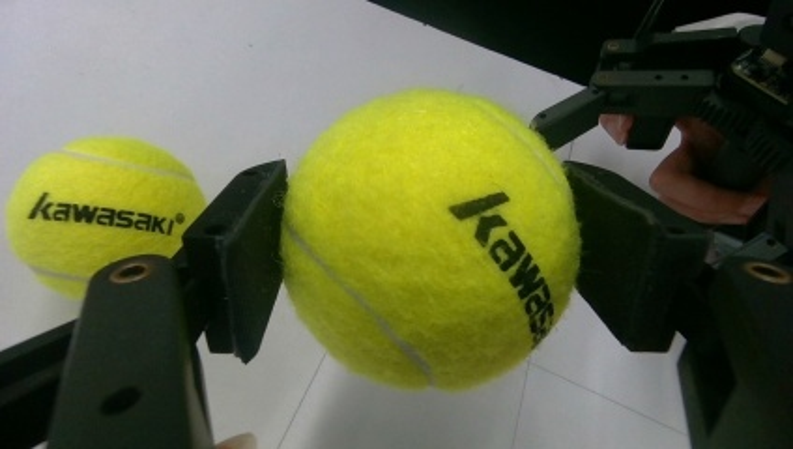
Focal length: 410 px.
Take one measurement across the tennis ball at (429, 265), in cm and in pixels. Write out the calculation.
Physical span ≈ 5.5 cm
Opposite edges: (424, 387), (437, 89)
Span in the image = √((437 − 424)² + (387 − 89)²) = 298 px
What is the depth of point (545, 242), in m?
0.07
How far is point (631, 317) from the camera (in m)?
0.08
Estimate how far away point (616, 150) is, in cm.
30.5
